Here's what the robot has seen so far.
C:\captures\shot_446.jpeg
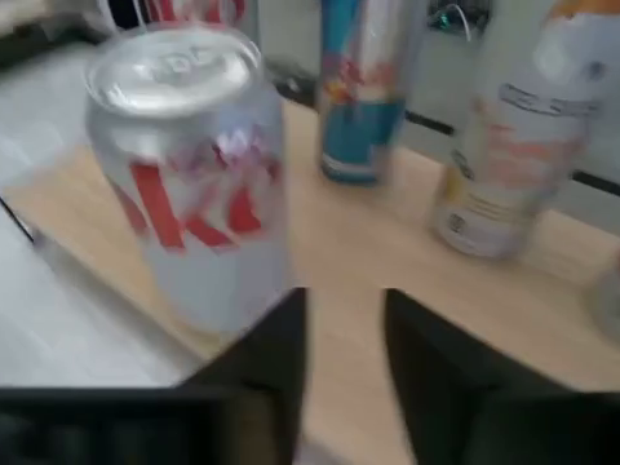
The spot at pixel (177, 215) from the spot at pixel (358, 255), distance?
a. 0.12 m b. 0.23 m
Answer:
a
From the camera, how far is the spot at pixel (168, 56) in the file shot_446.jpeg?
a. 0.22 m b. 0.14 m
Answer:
b
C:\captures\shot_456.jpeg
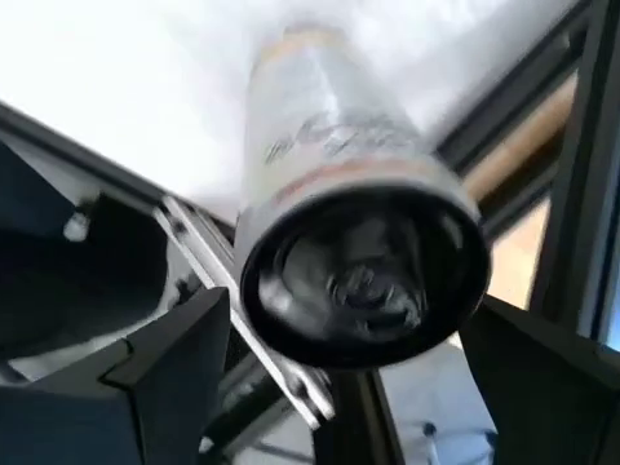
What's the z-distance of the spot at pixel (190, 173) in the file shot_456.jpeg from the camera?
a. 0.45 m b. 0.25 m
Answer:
b
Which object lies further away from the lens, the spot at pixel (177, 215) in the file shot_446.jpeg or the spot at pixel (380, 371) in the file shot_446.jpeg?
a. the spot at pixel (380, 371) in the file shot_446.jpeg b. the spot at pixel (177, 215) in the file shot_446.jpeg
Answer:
a
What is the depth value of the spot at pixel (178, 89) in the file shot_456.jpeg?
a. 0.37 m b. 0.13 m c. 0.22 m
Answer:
c
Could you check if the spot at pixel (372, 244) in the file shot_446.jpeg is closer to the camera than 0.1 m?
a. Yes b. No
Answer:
b
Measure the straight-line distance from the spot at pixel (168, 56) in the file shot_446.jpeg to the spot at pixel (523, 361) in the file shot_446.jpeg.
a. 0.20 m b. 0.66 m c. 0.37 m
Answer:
a
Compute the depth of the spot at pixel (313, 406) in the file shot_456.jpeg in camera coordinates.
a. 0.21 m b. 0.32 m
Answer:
a
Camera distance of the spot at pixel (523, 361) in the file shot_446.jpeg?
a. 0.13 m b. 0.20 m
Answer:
b
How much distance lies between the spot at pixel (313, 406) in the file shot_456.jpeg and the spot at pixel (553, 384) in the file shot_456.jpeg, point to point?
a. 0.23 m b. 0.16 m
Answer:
b
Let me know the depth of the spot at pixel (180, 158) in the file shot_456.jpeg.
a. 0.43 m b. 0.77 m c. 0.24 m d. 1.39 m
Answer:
c
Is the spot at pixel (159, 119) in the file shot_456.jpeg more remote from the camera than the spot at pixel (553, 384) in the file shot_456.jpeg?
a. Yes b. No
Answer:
a
